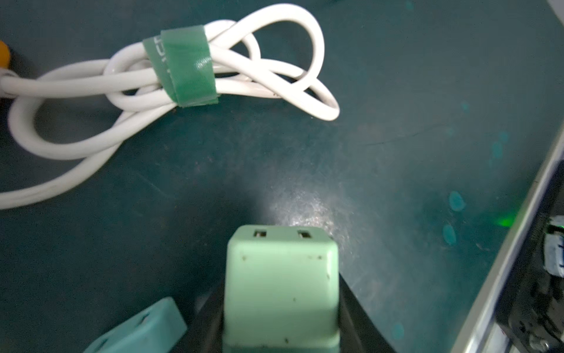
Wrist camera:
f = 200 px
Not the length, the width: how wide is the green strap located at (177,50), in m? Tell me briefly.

Maybe 0.025 m.

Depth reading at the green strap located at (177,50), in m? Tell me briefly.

Close to 0.089 m.

